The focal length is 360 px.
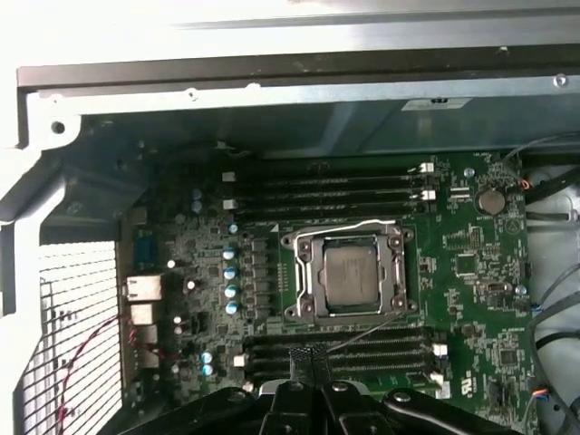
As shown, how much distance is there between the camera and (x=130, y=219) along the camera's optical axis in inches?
9.99

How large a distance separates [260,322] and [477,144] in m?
0.21

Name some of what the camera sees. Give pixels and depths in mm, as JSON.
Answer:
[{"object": "cpu", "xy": [351, 275], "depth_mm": 271}]

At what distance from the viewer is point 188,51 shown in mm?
130

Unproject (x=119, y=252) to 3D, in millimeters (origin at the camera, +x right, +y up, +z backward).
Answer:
(-115, -21, -244)

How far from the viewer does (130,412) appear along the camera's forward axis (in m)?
0.24

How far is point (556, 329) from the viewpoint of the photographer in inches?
11.37

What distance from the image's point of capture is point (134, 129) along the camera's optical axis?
18.7 centimetres

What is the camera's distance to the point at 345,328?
0.28 m

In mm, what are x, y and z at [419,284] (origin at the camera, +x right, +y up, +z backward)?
(102, -49, -280)

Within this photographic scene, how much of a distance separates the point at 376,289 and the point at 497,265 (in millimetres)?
101

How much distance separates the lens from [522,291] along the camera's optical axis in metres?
0.28

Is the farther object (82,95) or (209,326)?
(209,326)

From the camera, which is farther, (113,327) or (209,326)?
(209,326)

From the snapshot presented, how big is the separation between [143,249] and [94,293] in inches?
2.44

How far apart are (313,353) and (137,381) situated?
16.8 cm

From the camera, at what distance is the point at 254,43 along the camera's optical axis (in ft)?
0.43

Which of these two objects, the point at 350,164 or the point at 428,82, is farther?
the point at 350,164
